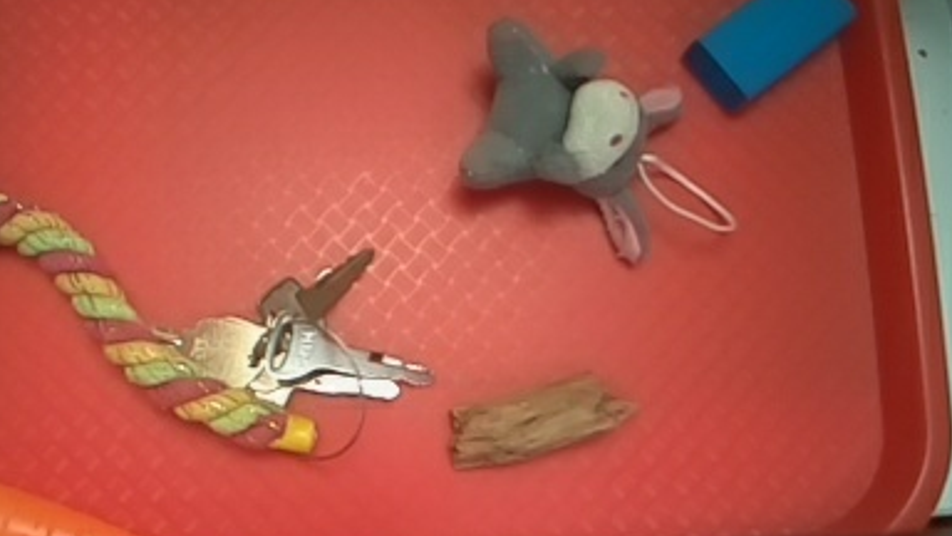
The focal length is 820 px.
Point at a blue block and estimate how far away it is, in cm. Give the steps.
Location: (797, 16)
Endpoints: (747, 5), (794, 66)
Size in the image = sqrt((794 - 747)^2 + (66 - 5)^2) = 77 px
Real size ≈ 3.1 cm
Depth = focal length * real size / size in the image = 820 * 3.1 / 77 = 33.0 cm
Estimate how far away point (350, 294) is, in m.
0.315
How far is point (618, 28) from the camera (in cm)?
32.7
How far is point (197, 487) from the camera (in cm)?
30.8
